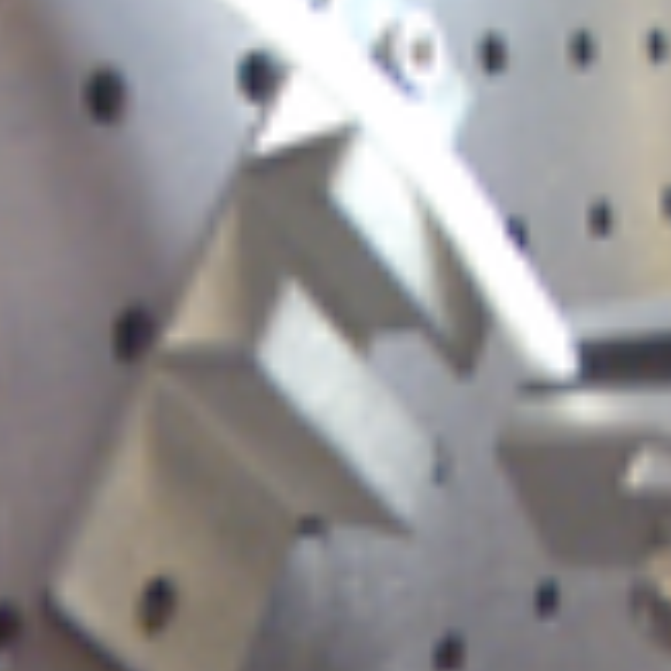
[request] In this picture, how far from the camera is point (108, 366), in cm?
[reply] around 14.0 cm
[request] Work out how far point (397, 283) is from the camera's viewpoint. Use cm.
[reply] around 14.0 cm
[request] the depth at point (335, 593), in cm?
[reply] around 16.1 cm
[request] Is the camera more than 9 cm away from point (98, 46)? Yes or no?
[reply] yes
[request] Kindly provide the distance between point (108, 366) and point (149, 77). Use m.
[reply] around 0.030 m
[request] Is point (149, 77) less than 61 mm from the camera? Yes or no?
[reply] no
